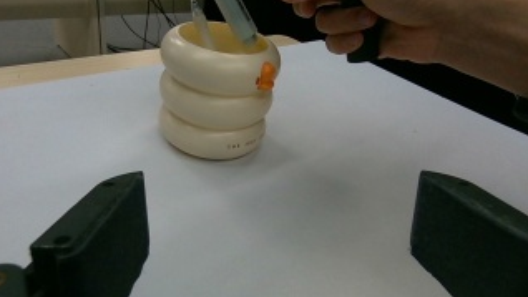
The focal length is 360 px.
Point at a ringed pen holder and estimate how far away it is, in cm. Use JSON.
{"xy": [220, 75], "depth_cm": 27.4}
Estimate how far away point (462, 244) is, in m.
0.082
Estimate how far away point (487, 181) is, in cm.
38.4
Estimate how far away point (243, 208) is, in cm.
28.7
